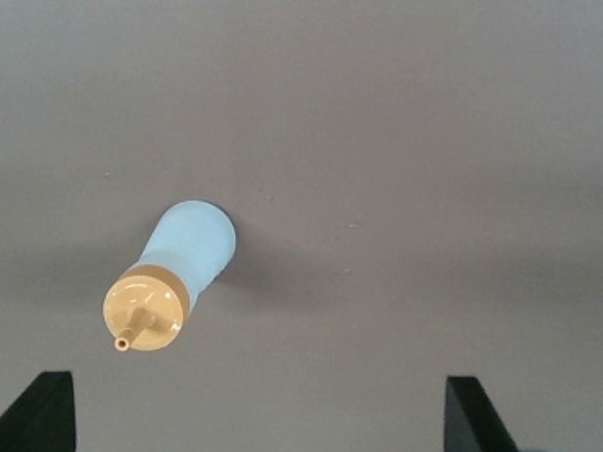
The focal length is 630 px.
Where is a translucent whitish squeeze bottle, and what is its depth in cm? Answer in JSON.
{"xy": [147, 304], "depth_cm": 40.2}
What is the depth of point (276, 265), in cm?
56.2
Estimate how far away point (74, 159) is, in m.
0.553
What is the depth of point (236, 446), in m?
0.601
